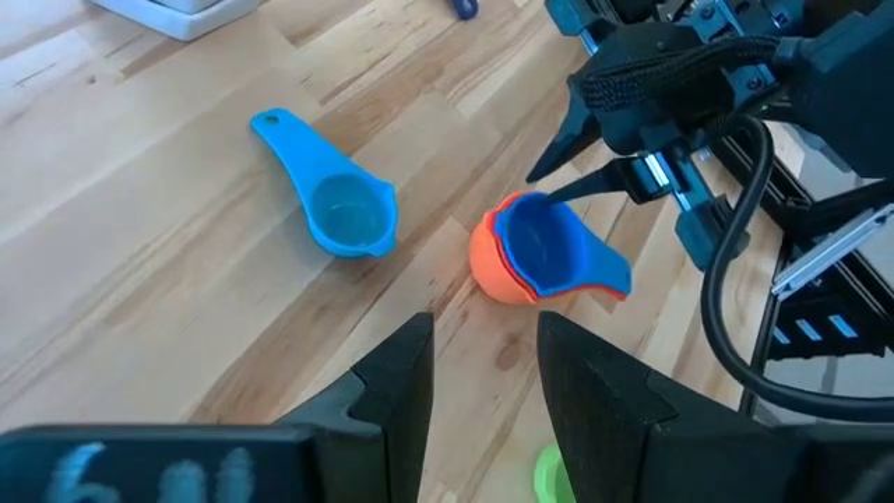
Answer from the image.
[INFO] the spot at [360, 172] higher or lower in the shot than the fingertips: higher
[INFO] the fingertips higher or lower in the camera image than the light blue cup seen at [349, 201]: lower
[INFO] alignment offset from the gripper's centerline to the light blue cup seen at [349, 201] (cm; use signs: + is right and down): [-8, 2]
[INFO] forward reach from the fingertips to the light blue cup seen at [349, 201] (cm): 23
